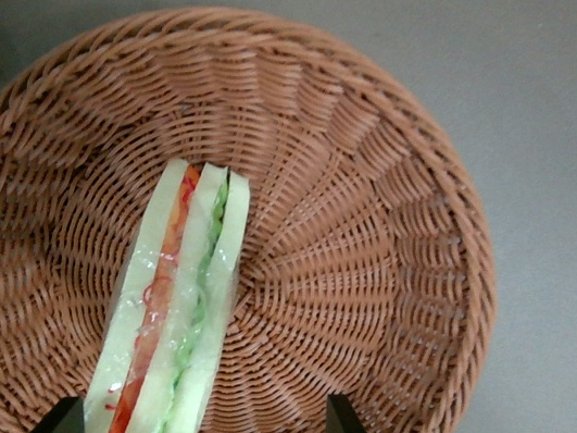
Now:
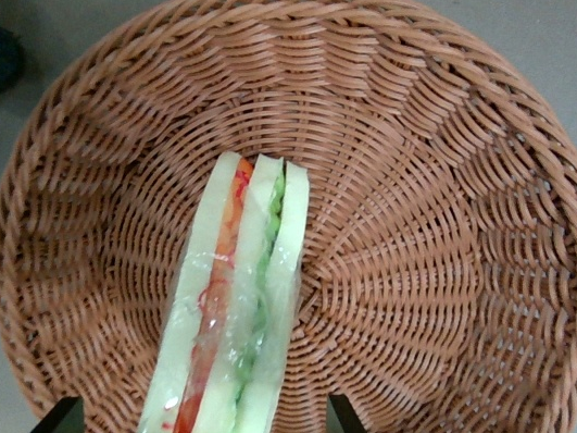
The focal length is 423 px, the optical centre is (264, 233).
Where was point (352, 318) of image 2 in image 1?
[282, 315]
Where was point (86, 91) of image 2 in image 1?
[33, 100]
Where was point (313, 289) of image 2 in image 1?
[247, 289]
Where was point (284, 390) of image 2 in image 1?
[220, 381]
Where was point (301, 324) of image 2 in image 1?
[236, 320]
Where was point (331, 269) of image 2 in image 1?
[264, 270]
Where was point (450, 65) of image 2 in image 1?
[362, 93]
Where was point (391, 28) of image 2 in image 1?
[311, 58]
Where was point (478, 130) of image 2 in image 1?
[389, 149]
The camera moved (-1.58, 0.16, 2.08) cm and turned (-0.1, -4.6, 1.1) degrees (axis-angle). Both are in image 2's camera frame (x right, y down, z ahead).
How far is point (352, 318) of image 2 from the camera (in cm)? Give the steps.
In image 1: (282, 315)
Lens distortion: small
Without the rotation = (282, 315) rotated by (0.1, 4.6, -1.1) degrees = (318, 314)
Shift in x = 318 - 352 = -34 px
Pixels from centre = 318 - 264 = 54 px
Depth = (focal length * move right - pixels from centre * move ahead) / shift = (423 * (-1.58) - 54 * 2.08) / (-34) = (-668.34 - 112.32) / (-34) = -780.66 / (-34) = 23.0 cm
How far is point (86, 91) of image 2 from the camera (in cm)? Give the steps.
In image 1: (33, 100)
Lens distortion: small
Without the rotation = (33, 100) rotated by (0.1, 4.6, -1.1) degrees = (73, 108)
Shift in y = 108 - 91 = 17 px
Pixels from centre = 108 - 233 = -125 px
Depth = (focal length * move down - pixels from centre * move ahead) / shift = (423 * 0.16 - (-125) * 2.08) / 17 = (67.68 - (-260)) / 17 = 327.68 / 17 = 19.3 cm
